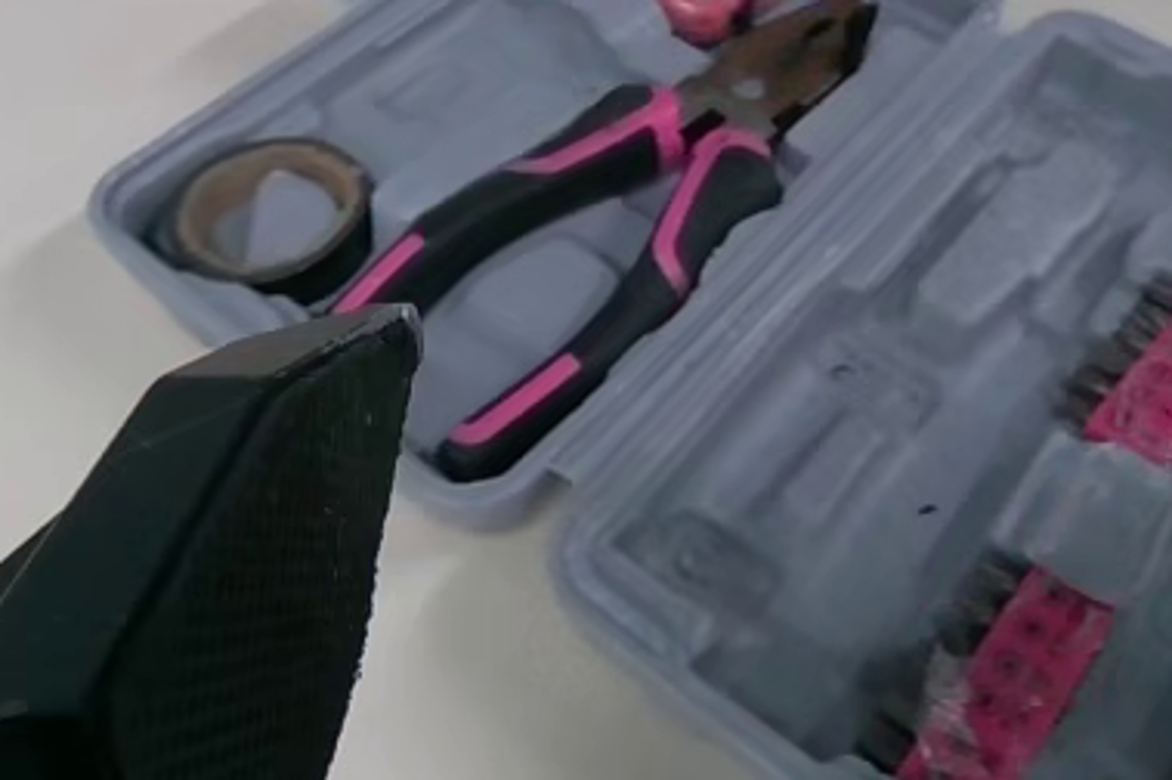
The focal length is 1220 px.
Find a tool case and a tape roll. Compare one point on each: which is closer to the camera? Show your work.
Tool case: pixel (799, 462), depth ≈ 23.2 cm
Tape roll: pixel (221, 190), depth ≈ 26.7 cm
Comparison: 23.2 < 26.7
Closer: tool case
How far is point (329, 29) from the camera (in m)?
0.29
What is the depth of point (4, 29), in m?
0.31
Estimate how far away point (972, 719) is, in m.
0.20
